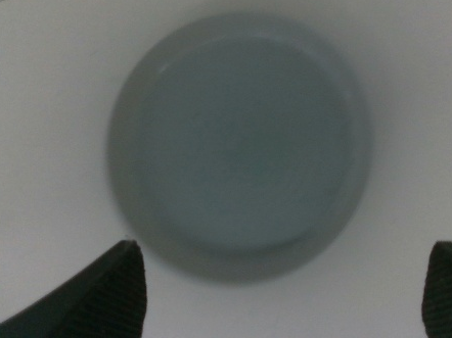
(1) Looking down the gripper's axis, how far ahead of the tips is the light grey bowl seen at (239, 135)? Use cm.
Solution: Approximately 21.0cm.
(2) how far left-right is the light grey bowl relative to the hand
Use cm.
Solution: About 1.9cm to the left.
